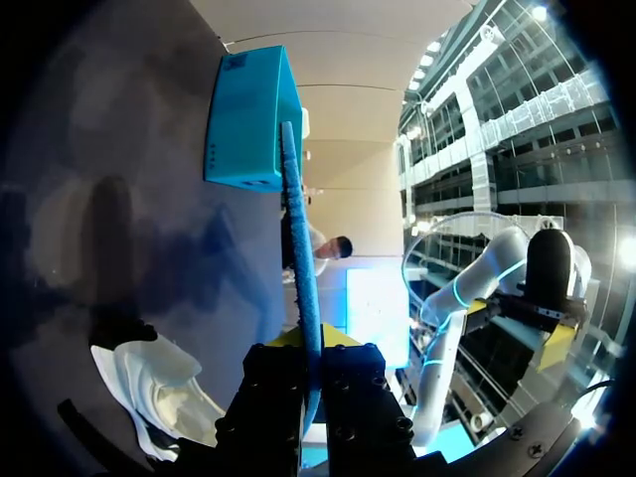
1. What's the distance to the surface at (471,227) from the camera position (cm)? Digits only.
380.0
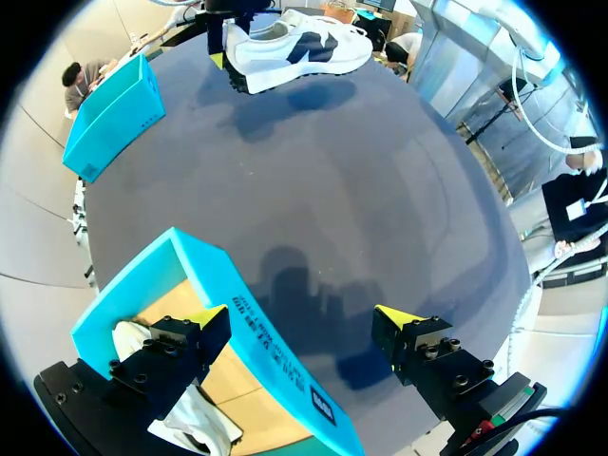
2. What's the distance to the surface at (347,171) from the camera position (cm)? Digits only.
33.4
